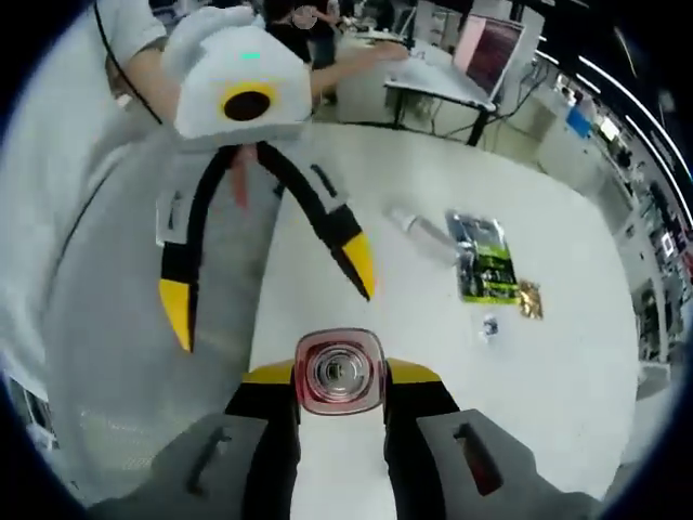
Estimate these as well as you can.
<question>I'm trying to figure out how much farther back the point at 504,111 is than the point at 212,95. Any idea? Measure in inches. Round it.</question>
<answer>~83 inches</answer>
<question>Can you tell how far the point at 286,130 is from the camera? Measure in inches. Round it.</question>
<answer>~4 inches</answer>
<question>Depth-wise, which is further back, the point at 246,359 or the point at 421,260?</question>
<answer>the point at 421,260</answer>
